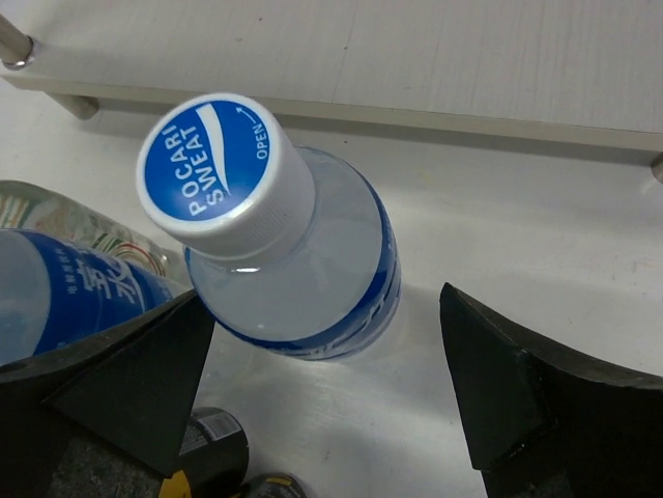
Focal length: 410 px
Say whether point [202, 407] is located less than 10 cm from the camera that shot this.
No.
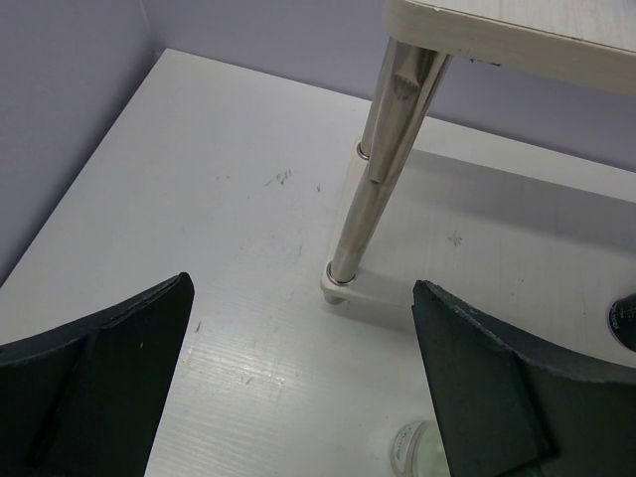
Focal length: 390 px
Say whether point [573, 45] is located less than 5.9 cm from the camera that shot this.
No.
